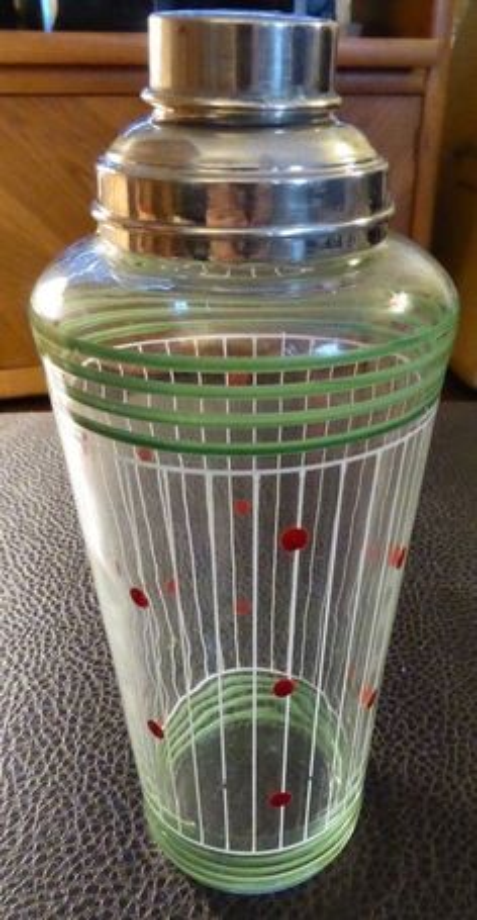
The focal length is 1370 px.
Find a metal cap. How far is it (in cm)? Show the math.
Pixel: (241, 148)
Edges: (122, 134), (387, 166)
Size in pixels = sqrt((387 - 122)**2 + (166 - 134)**2) = 267 px
Real size ~ 6.3 cm
Distance = focal length * real size / size in pixels = 1370 * 6.3 / 267 = 32.3 cm
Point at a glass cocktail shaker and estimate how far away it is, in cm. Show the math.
Pixel: (245, 439)
Edges: (239, 15), (251, 888)
Size in pixels = sqrt((251 - 239)**2 + (888 - 15)**2) = 873 px
Real size ~ 22.2 cm
Distance = focal length * real size / size in pixels = 1370 * 22.2 / 873 = 34.8 cm
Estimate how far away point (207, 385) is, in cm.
31.8
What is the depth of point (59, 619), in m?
0.488
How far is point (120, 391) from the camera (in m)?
0.326
